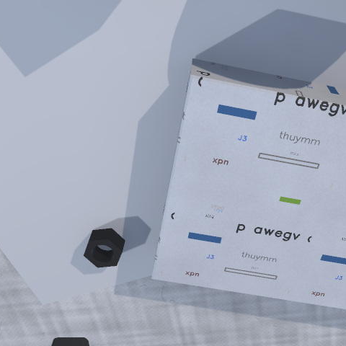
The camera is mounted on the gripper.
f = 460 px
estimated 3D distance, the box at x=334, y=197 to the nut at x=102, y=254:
11.0 cm
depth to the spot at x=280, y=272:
19.9 cm
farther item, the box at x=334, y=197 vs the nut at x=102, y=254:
The nut
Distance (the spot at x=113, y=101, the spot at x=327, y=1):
8.8 cm
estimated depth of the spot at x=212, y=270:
20.1 cm
